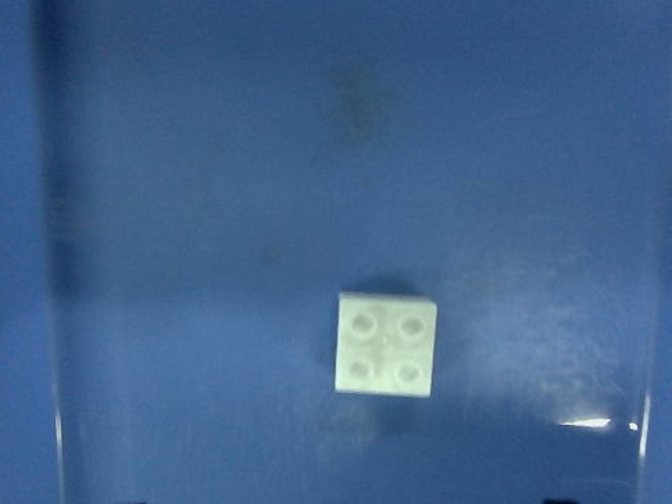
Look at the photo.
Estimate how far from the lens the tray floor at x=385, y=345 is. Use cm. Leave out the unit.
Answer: 22
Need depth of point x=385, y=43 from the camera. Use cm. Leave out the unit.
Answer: 23
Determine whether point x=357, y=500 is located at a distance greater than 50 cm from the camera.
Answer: no
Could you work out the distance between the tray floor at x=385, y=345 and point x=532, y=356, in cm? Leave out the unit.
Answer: 6
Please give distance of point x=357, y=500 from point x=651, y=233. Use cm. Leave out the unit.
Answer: 15
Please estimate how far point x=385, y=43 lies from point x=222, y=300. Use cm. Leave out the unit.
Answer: 11
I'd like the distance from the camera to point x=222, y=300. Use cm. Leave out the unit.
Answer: 24
